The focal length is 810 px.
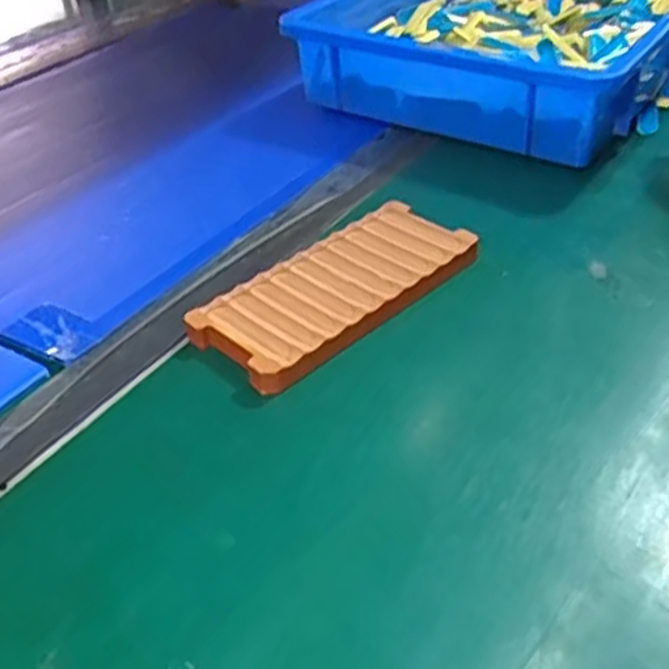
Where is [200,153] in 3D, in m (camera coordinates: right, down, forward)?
(-0.109, -0.148, 0.654)

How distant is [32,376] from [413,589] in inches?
9.54

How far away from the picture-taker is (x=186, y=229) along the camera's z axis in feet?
1.812

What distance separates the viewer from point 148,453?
0.396 meters

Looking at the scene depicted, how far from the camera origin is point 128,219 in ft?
1.862

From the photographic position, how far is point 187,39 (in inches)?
38.65

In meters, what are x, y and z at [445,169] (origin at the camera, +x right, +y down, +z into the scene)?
(0.085, -0.126, 0.610)

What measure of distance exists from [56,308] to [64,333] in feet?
0.091

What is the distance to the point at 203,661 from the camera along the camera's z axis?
1.019 ft

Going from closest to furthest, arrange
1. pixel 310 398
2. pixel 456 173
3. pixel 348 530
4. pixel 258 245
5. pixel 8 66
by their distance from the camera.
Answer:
pixel 348 530 < pixel 310 398 < pixel 258 245 < pixel 456 173 < pixel 8 66

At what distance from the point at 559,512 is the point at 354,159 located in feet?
1.174

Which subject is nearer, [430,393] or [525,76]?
[430,393]

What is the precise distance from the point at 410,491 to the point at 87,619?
0.479 feet

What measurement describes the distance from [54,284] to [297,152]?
0.236 meters

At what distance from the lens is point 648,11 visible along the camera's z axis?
0.776 metres

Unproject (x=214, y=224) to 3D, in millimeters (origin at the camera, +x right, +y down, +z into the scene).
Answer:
(-83, -76, 556)

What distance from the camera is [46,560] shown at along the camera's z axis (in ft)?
1.149

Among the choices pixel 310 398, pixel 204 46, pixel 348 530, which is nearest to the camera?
pixel 348 530

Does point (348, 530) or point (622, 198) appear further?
point (622, 198)

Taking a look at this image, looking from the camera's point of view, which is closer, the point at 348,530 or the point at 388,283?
the point at 348,530

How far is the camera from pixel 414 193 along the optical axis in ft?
1.918

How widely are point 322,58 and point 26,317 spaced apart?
13.14 inches

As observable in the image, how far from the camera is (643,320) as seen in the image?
46.2 cm
